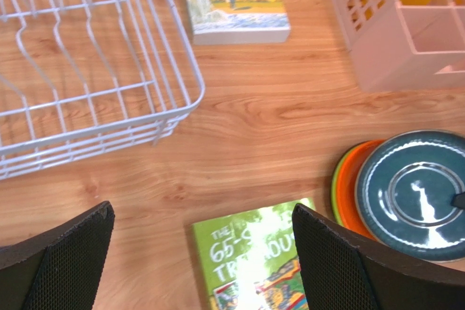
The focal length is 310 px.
Horizontally, the dark teal plate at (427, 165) is offset from the gripper to the right.
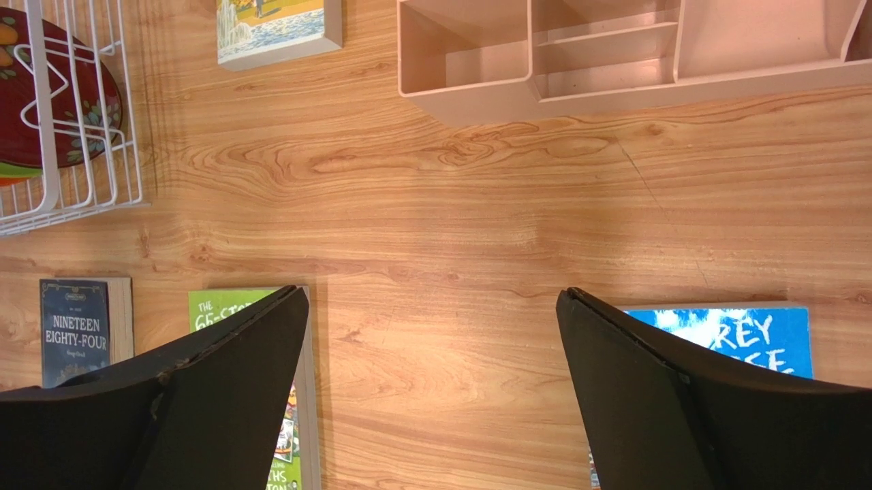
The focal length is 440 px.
Horizontally, the peach organizer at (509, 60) is offset from the gripper to the right.
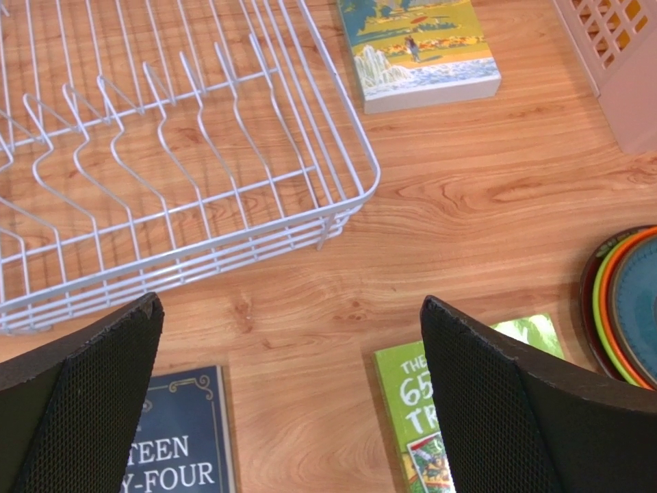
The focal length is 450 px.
Horizontally, the peach organizer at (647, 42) is offset from the gripper to the right.
